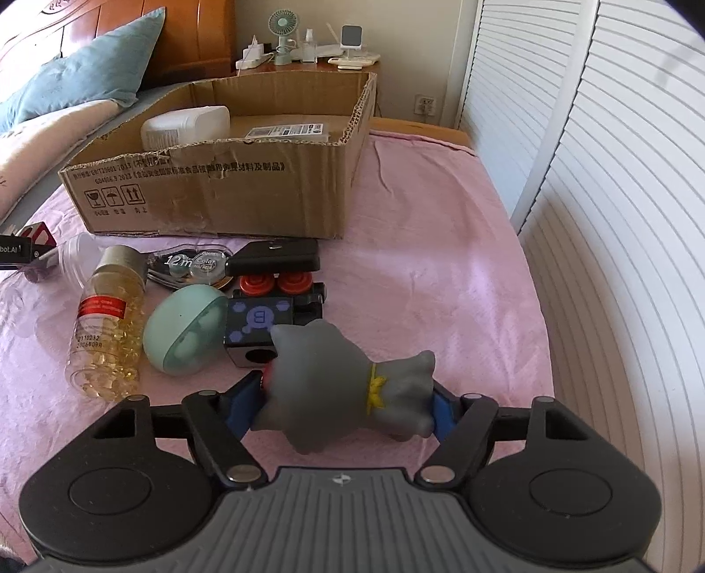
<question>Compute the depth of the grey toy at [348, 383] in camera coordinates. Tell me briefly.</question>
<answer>The depth is 11.5 centimeters.</answer>
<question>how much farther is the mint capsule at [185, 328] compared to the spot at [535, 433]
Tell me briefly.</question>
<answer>The mint capsule at [185, 328] sits 9.4 centimeters further back.</answer>
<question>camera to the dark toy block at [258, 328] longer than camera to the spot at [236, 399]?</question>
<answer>yes</answer>
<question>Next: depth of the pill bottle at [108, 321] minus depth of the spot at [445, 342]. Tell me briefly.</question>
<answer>Something like -4.3 centimeters.</answer>
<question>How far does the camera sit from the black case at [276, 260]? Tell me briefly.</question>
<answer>Approximately 16.6 centimeters.</answer>
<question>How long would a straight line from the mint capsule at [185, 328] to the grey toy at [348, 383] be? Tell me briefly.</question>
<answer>approx 9.7 centimeters</answer>
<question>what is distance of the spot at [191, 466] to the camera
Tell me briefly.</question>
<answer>It's 5.5 centimeters away.</answer>
